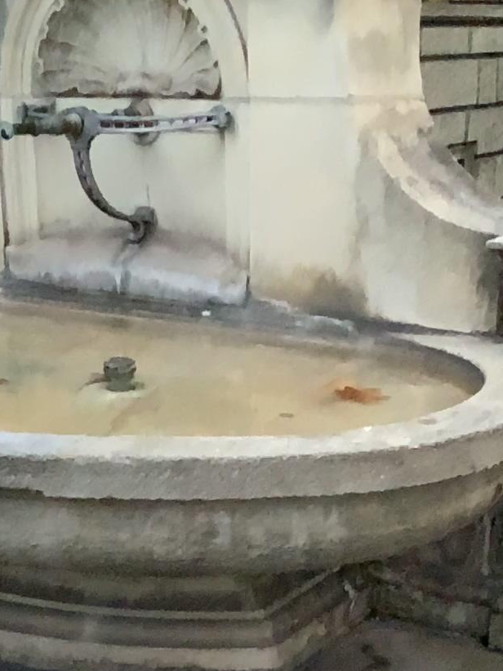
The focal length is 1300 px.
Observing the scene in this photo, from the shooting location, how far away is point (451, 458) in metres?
2.59

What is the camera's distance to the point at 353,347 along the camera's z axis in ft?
11.5

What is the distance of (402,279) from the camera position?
3382 mm

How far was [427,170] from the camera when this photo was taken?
341cm

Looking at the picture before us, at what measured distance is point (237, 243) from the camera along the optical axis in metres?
3.68

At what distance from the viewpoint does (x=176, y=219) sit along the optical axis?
12.7 feet

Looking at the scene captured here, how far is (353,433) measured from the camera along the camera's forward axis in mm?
2509

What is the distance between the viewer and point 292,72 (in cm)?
347

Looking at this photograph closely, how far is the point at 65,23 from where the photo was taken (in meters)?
3.96

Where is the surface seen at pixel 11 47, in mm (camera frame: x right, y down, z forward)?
(-716, -850, 3976)

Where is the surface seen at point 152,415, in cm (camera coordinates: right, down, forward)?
(-24, 19, 310)

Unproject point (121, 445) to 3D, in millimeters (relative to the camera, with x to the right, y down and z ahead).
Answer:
(-250, 211, 2481)
